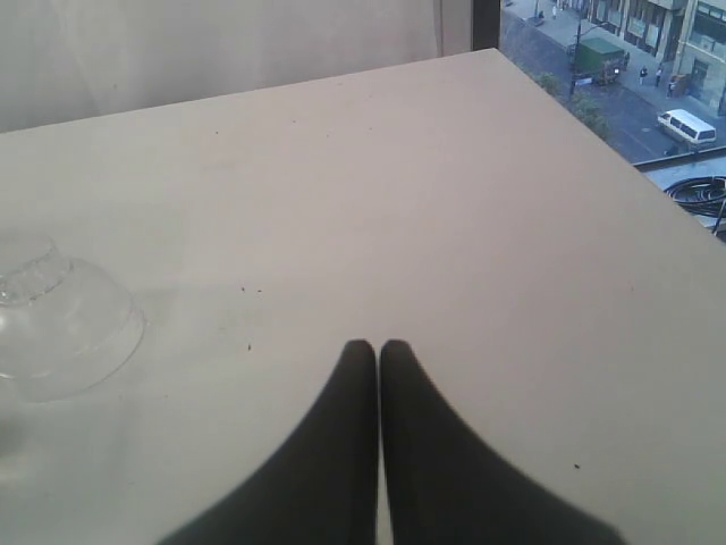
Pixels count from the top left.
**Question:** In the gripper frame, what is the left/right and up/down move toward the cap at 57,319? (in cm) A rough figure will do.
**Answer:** 18 centimeters to the left / 8 centimeters down

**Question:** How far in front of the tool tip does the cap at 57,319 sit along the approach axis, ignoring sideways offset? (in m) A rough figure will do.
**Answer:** 0.20 meters

